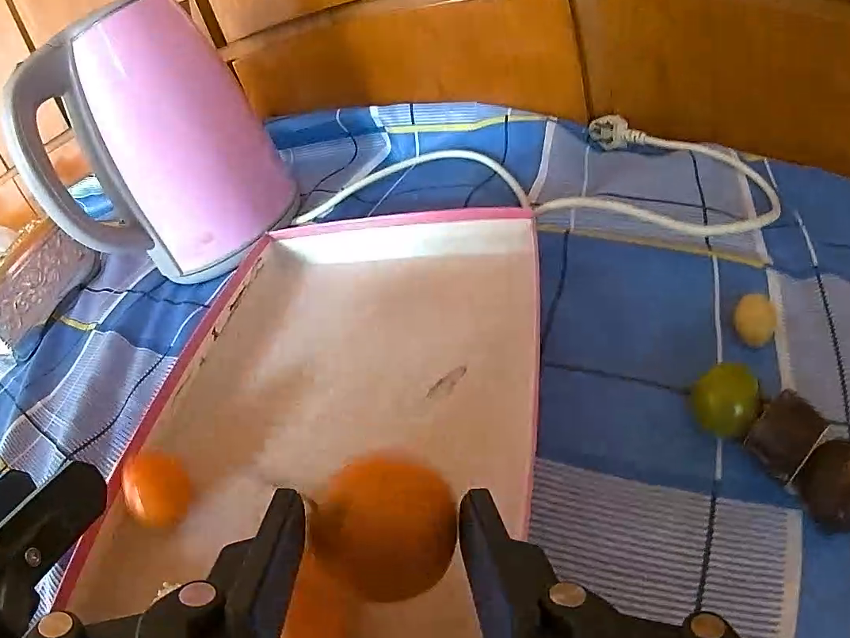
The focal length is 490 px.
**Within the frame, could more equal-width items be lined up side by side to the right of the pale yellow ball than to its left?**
no

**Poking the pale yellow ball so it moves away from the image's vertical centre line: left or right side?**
left

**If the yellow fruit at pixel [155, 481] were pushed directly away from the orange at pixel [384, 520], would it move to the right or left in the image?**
left

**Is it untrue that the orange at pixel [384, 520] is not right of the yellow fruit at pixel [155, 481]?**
yes

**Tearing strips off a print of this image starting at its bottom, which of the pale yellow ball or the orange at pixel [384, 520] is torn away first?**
the orange

